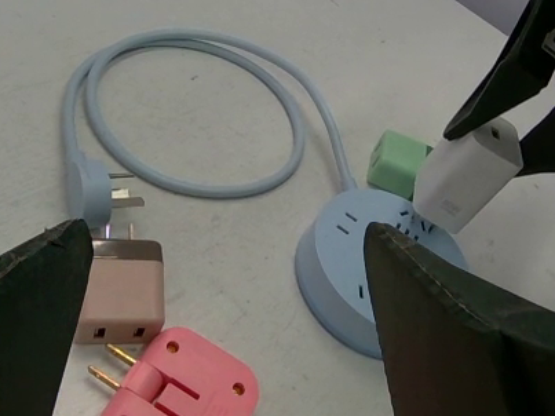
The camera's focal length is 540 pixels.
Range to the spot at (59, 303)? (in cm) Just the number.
12.5
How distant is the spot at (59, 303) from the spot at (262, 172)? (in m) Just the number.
0.248
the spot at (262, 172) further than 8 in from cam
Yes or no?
Yes.
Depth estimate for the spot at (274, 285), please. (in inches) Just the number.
12.3
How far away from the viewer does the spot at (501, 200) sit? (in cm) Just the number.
43.9
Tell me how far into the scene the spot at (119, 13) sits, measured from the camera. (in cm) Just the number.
42.0
